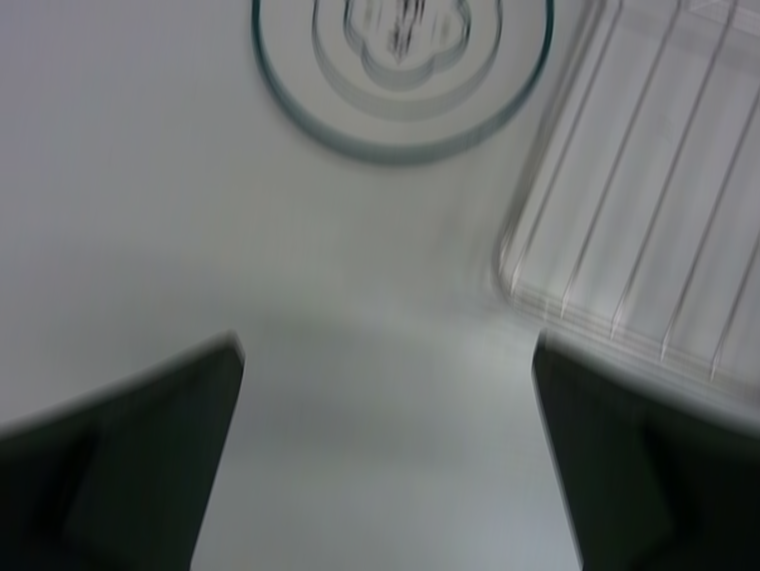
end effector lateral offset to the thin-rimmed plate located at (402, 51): 0.6 centimetres right
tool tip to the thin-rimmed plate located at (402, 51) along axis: 22.7 centimetres
